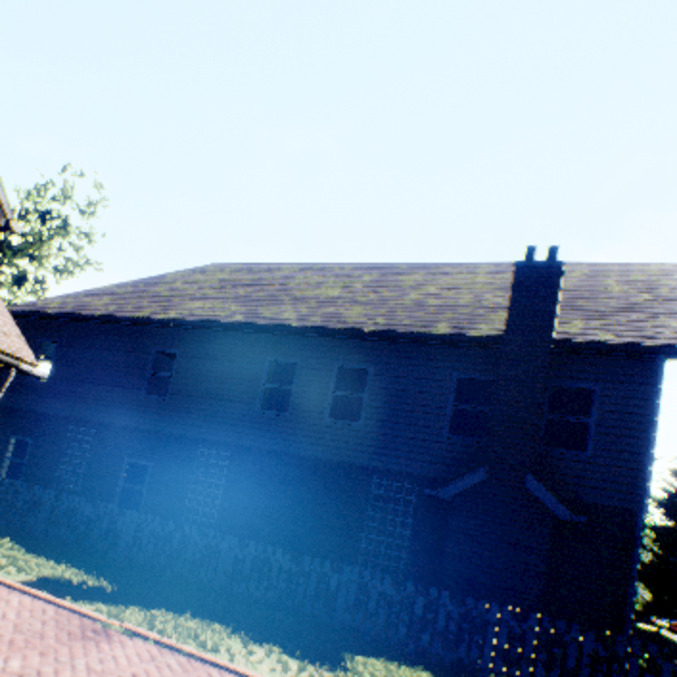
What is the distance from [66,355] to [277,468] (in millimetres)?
8853

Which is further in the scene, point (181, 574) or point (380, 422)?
point (380, 422)

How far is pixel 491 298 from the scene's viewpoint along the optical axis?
18115 millimetres

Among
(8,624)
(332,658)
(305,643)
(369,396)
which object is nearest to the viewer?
(8,624)

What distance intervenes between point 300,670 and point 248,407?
9409 mm

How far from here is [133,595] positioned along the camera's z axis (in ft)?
31.2

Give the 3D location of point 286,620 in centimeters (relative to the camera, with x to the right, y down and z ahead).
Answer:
(-95, 523, 1084)

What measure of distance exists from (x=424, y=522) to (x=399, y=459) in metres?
1.60

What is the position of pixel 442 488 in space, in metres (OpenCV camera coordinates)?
(2.20, 3.35, 13.82)

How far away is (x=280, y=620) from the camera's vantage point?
1068 centimetres

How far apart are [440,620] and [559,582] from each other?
3.67 meters

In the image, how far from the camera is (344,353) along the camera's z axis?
16.5 m

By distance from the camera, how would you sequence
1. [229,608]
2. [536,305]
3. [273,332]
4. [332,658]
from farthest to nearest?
1. [273,332]
2. [536,305]
3. [229,608]
4. [332,658]

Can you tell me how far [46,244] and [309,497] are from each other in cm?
3405

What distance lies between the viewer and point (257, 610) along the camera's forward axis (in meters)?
11.1

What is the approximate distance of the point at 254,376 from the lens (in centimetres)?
1710

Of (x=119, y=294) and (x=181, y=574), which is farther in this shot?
(x=119, y=294)

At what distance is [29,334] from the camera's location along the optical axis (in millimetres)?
20404

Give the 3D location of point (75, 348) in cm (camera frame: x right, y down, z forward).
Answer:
(-882, 32, 1952)

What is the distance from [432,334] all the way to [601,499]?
5068mm

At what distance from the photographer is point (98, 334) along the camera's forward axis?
19.4 metres

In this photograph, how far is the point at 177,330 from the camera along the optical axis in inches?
727

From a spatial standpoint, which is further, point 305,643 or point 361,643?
point 361,643
